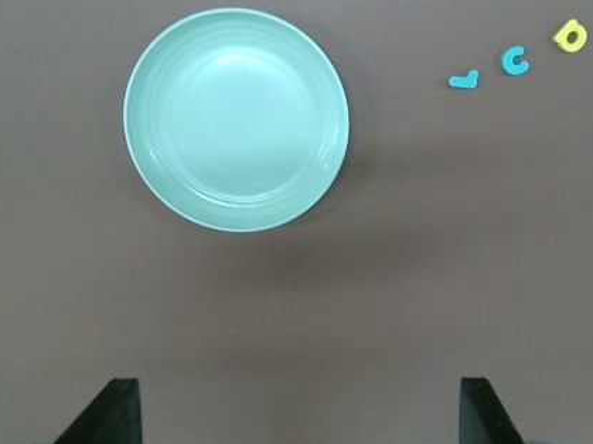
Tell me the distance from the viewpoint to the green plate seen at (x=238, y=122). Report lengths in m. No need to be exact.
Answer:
0.50 m.
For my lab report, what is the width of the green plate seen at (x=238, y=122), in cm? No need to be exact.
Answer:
20 cm.
